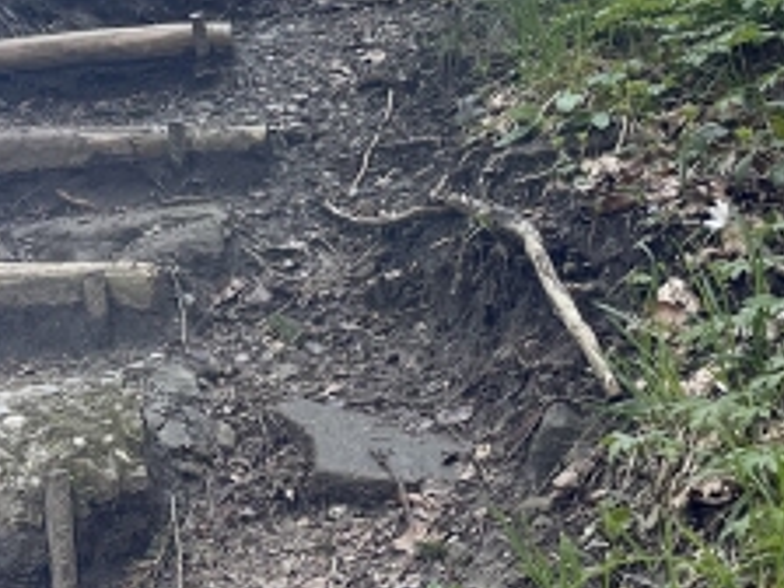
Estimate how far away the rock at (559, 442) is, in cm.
330.5
